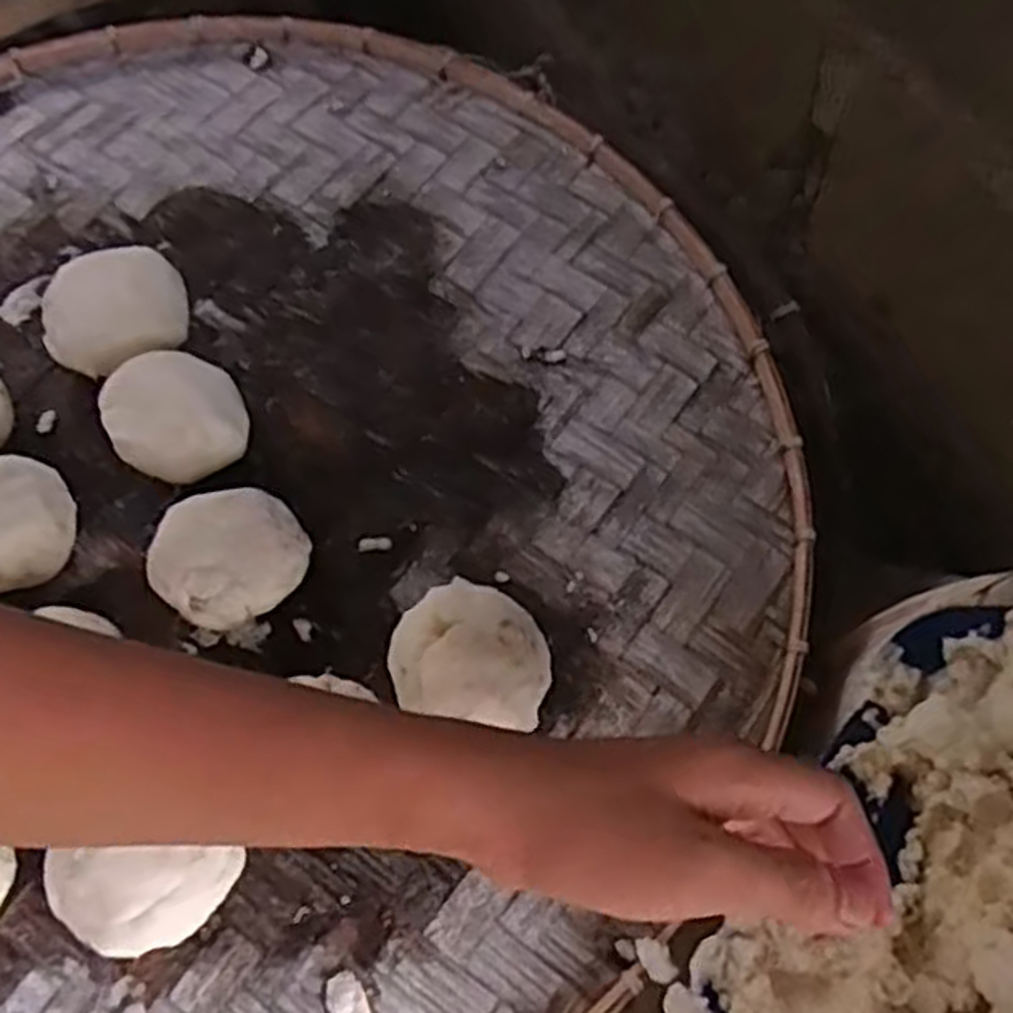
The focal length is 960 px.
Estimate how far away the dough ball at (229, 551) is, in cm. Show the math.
Edge pixels: (144, 562), (310, 561)
True span: about 9.1 cm
Apparent span = sqrt((310 - 144)^2 + (562 - 561)^2) = 166 px
Depth = focal length * true span / apparent span = 960 * 9.1 / 166 = 52.6 cm
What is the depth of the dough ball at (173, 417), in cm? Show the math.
Edge pixels: (99, 417), (250, 417)
True span: about 8.8 cm
Apparent span = 250 - 99 = 151 px
Depth = focal length * true span / apparent span = 960 * 8.8 / 151 = 55.9 cm
